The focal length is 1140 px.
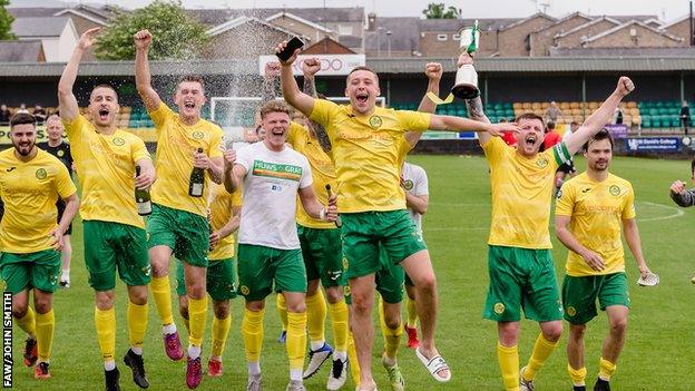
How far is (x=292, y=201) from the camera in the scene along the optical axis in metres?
9.77

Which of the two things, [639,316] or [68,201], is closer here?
[68,201]

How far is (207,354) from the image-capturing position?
38.8ft

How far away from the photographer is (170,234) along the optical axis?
413 inches

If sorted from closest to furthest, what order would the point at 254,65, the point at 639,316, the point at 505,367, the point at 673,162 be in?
the point at 505,367 → the point at 639,316 → the point at 673,162 → the point at 254,65

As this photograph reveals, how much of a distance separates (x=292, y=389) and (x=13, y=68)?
160 feet

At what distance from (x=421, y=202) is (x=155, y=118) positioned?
276cm

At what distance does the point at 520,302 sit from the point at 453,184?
942 inches

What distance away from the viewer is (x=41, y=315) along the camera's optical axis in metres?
10.7

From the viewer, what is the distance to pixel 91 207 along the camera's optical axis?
10.0 m

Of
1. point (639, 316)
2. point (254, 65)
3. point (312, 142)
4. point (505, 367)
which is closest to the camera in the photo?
point (505, 367)

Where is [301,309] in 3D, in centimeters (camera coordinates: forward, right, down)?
(955, -39, 95)

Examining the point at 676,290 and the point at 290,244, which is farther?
the point at 676,290

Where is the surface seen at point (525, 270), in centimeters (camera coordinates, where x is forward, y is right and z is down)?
(940, 147, 62)

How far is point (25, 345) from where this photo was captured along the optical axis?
1195 centimetres

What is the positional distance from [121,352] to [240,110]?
29587 mm

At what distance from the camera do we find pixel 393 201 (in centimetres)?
941

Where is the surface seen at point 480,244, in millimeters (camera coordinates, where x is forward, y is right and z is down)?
(20750, 2428, 894)

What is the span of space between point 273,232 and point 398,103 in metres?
48.7

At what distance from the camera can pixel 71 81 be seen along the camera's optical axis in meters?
9.85

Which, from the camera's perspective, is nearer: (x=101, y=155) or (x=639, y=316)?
(x=101, y=155)

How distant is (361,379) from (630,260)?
10.5 meters

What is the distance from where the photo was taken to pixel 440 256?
62.7 feet
